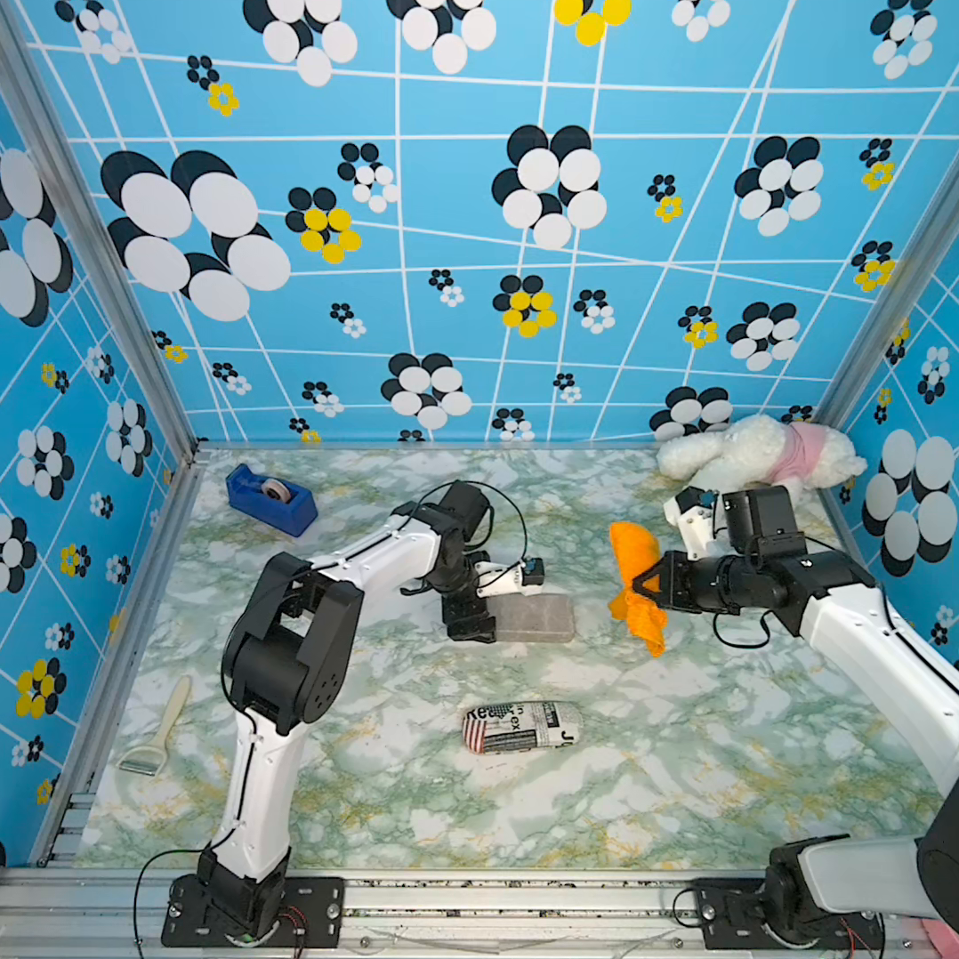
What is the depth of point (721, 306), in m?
1.048
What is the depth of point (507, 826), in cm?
81.5
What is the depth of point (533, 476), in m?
1.189
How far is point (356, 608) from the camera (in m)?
0.568
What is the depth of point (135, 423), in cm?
111.2
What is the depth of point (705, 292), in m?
1.031
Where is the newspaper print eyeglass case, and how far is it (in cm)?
(500, 726), 86.1 cm
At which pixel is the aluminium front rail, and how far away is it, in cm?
(70, 942), 73.5 cm
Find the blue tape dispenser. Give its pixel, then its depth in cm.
(290, 510), 106.3 cm
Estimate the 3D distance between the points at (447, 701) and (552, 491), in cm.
42.7
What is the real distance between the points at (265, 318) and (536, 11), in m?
0.576
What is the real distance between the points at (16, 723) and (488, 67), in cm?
99.2
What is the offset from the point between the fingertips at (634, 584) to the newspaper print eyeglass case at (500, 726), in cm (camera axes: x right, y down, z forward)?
-17.2, 18.8, 1.8
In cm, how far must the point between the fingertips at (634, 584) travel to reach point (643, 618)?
4.5
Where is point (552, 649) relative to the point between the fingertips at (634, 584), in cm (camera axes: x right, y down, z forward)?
-8.7, 11.1, 12.5
